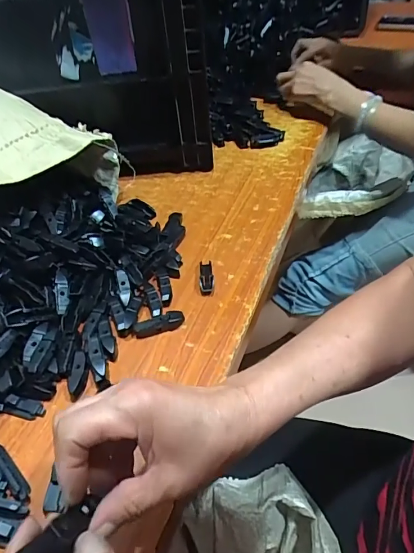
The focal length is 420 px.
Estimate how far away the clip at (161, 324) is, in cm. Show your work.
Endpoints: (132, 334), (184, 315)
Real size: about 5.9 cm
Apparent size = sqrt((184 - 132)^2 + (334 - 315)^2) = 55 px
Distance = focal length * real size / apparent size = 420 * 5.9 / 55 = 45.1 cm
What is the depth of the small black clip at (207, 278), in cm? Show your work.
Endpoints: (208, 261), (208, 295)
Real size: about 4.1 cm
Apparent size = 295 - 261 = 34 px
Distance = focal length * real size / apparent size = 420 * 4.1 / 34 = 50.6 cm
